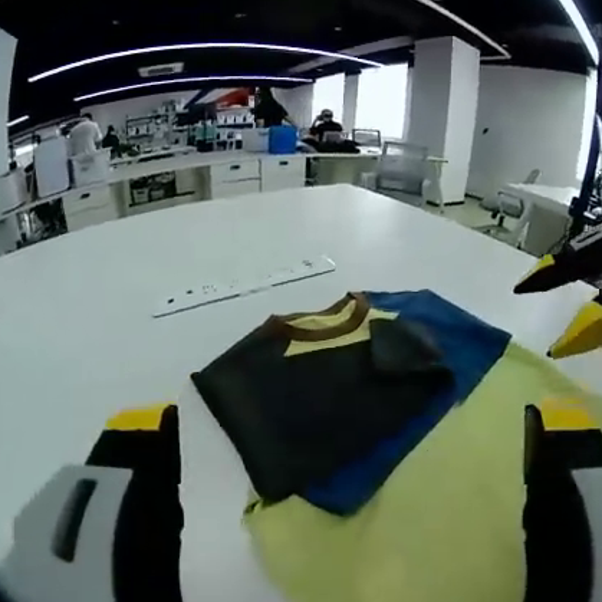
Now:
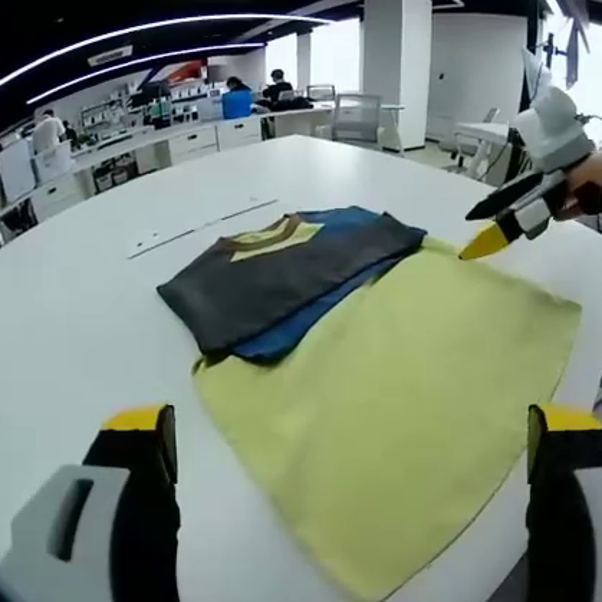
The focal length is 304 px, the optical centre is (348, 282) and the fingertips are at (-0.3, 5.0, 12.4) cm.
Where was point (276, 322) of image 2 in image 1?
[347, 460]
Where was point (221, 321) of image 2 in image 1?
[278, 448]
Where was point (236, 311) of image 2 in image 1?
[296, 436]
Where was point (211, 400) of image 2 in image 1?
[272, 554]
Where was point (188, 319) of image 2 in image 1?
[235, 435]
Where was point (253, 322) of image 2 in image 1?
[318, 457]
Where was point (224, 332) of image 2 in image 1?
[282, 467]
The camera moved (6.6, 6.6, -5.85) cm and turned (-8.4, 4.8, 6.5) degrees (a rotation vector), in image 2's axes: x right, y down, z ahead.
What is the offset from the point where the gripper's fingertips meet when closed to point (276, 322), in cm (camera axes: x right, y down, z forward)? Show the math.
Same point in image 1: (347, 460)
Lens distortion: too large to triangulate
Depth by eye ~ 28.2 cm
Right of the camera ~ -6.9 cm
Down from the camera ~ 3.8 cm
From the fingertips = (right, down, depth) - fingertips = (-6.9, 3.8, 28.2) - (-0.3, 5.0, 12.4) = (-6.6, -1.2, 15.8) cm
Would closing now pinch that exact spot? no
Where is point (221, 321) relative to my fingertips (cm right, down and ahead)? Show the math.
Same point in image 1: (278, 448)
Lens distortion: too large to triangulate
Depth by eye ~ 27.8 cm
Right of the camera ~ -12.4 cm
Down from the camera ~ 3.8 cm
From the fingertips = (right, down, depth) - fingertips = (-12.4, 3.8, 27.8) - (-0.3, 5.0, 12.4) = (-12.1, -1.2, 15.4) cm
Would closing now pinch that exact spot? no
